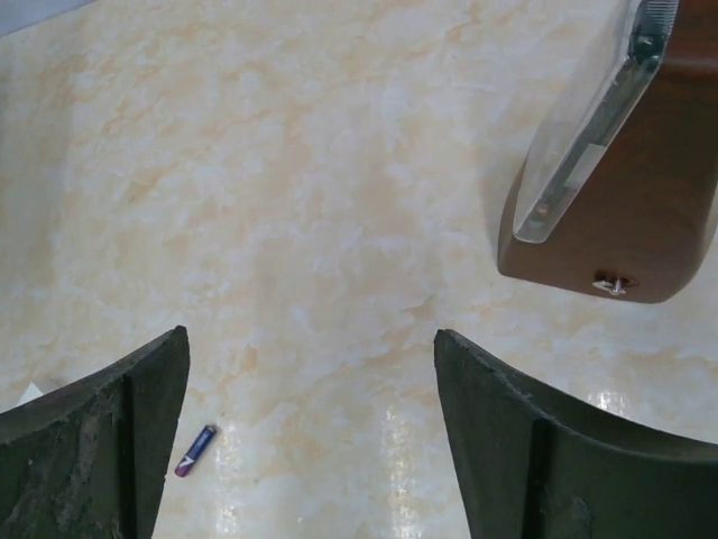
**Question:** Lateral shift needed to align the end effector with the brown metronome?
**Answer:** Right by 5.1 inches.

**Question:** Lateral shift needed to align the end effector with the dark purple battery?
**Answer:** Left by 3.3 inches.

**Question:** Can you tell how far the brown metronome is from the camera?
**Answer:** About 8.2 inches.

